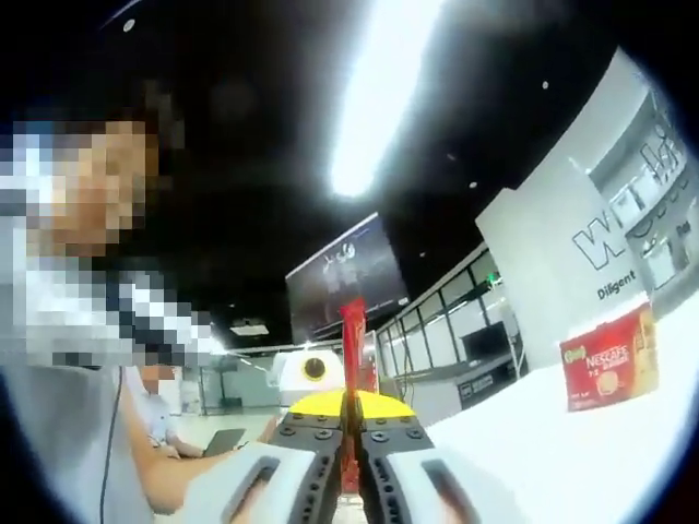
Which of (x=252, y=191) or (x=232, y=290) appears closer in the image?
(x=252, y=191)

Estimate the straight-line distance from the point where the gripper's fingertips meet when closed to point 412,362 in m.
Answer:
5.822

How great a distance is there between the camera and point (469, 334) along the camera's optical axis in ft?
11.878

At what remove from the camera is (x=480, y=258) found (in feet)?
11.647

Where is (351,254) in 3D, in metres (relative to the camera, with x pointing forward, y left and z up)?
(0.868, -0.002, 0.106)

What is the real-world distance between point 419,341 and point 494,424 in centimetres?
499.5

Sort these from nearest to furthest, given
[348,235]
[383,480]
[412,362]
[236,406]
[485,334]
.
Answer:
[383,480] < [348,235] < [485,334] < [236,406] < [412,362]

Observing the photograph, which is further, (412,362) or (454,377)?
(412,362)

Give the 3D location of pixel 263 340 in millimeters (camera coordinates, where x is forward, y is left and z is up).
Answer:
(5034, 2033, -1337)

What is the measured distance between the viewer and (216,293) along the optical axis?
3.416 metres

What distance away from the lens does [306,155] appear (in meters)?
1.779

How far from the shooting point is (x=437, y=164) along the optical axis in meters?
2.003

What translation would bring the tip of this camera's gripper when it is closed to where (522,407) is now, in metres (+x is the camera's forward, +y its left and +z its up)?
(0.332, -0.489, -0.308)

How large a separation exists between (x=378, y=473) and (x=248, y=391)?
5596mm

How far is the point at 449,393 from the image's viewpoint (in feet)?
6.495

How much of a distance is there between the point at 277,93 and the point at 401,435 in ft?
6.315

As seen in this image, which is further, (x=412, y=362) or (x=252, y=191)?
(x=412, y=362)

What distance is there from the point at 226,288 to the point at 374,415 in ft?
12.657

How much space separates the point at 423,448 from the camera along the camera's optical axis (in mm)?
58

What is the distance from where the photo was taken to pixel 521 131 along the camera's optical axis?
1523 mm

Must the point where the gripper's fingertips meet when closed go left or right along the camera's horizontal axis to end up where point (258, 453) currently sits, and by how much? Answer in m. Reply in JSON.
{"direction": "left", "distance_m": 0.040}

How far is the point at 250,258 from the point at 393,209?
6.319 ft

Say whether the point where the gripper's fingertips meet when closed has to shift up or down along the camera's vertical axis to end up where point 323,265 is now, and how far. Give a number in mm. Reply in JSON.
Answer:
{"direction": "up", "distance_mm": 127}

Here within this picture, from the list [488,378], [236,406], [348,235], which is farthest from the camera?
[236,406]

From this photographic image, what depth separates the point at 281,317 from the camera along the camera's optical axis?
463.6 cm

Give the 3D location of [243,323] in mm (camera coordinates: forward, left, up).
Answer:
(4555, 2320, -878)

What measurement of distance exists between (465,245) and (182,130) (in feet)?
13.098
